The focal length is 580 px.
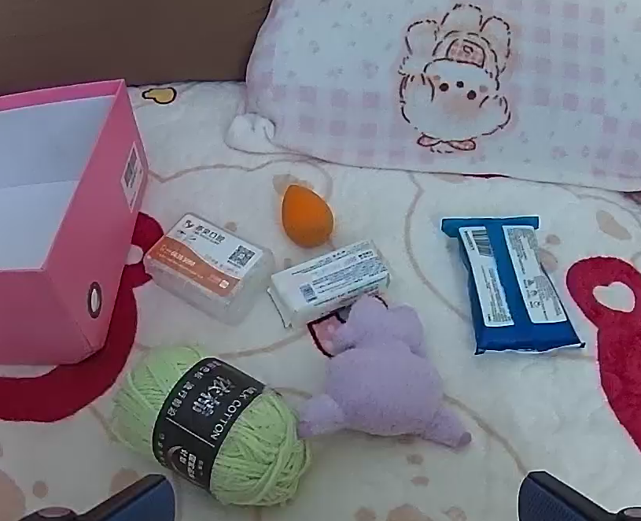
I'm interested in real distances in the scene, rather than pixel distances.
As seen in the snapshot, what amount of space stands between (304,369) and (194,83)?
373 mm

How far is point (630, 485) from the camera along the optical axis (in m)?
0.34

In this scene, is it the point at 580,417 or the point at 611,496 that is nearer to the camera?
the point at 611,496

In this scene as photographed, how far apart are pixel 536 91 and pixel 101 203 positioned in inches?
14.94

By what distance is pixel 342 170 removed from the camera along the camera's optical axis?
0.54 m

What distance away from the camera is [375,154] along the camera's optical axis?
534 mm

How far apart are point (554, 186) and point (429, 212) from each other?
0.13m

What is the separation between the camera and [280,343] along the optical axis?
42.7 centimetres

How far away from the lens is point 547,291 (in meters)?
0.43

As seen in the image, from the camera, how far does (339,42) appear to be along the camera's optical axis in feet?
1.66

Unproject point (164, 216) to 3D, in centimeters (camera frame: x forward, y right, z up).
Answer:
(50.9, -13.8, 4.2)

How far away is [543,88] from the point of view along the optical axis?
0.49m

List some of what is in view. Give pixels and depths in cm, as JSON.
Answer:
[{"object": "blue packet", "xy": [516, 289], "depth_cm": 43.3}, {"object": "purple toy", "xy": [390, 379], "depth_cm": 35.7}]

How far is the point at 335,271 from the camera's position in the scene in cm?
44.3

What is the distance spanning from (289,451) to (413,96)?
0.33 meters

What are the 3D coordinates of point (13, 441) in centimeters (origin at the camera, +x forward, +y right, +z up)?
(36.4, -22.2, -12.2)

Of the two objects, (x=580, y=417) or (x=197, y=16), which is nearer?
(x=580, y=417)

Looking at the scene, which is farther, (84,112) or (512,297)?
(84,112)
